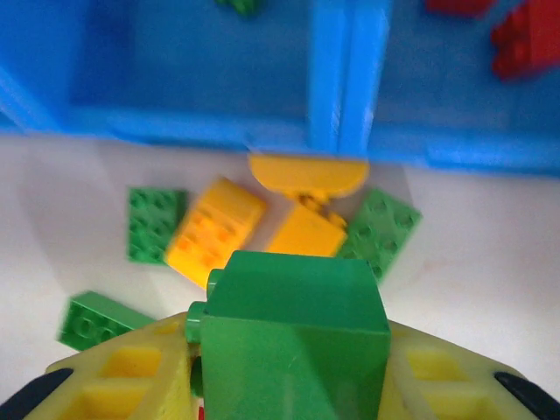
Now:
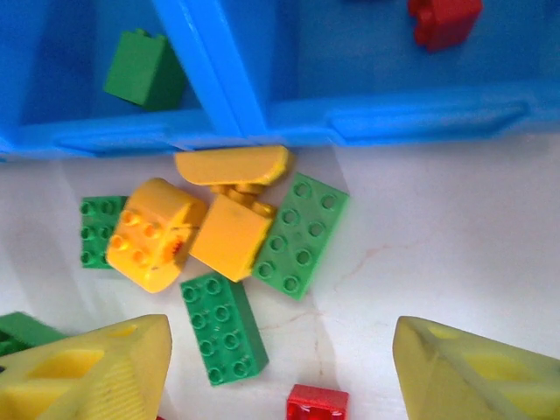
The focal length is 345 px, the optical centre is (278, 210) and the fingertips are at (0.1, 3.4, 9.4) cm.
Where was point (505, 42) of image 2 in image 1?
out of view
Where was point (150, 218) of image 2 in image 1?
[222, 222]
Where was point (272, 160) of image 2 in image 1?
[356, 176]
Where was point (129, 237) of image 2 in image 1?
[198, 240]
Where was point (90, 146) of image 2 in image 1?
[149, 136]
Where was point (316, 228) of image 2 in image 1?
[388, 245]
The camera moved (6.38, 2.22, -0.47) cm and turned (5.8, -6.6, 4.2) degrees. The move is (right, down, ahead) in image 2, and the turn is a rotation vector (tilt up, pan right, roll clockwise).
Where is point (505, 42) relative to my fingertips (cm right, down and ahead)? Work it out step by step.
In image 1: out of view, so can't triangulate
Estimated depth ≈ 17.4 cm
Right of the camera ≈ 11.6 cm
Down from the camera ≈ -8.6 cm
From the fingertips = (right, down, depth) - fingertips = (11.6, -8.6, 17.4) - (0.1, 3.4, 9.4) = (11.5, -12.0, 8.0) cm
Between the fingers? no
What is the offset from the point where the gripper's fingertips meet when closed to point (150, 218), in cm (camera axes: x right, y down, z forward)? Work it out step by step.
In image 1: (222, 222)
Lens distortion: small
Corrected for the turn = (222, 222) rotated by (-5.8, 6.6, -4.2) degrees = (264, 259)
Parallax in x = 264 - 150 = 114 px
Pixels from centre = 264 - 278 = -14 px
Depth = (focal length × move right - pixels from centre × move ahead) / parallax = (345 × 6.38 - (-14) × (-0.47)) / 114 = (2201.1 - 6.58) / 114 = 2194.52 / 114 = 19.3 cm
Right of the camera = (x - centre x) × depth / focal length = (150 - 278) × 19.3 / 345 = -7.2 cm
Down from the camera = (y - centre y) × depth / focal length = (218 - 210) × 19.3 / 345 = 0.4 cm
From the fingertips = (right, down, depth) - fingertips = (-7.2, 0.4, 19.3) - (0.1, 3.4, 9.4) = (-7.3, -3.0, 9.9) cm
Between the fingers? no
